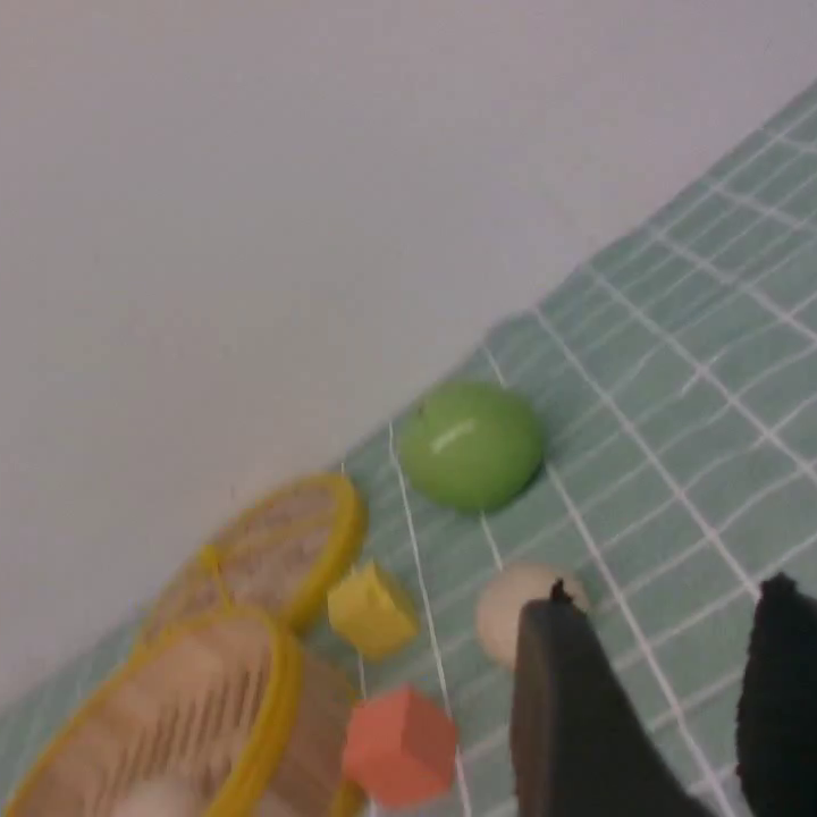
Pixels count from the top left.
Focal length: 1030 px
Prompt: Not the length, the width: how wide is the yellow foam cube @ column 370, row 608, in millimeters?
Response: 35

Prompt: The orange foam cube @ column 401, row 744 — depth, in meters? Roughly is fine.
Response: 0.38

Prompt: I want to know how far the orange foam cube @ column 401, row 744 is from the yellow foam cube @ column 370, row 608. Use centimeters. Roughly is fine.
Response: 10

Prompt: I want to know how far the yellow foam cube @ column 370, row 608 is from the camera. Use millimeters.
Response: 467

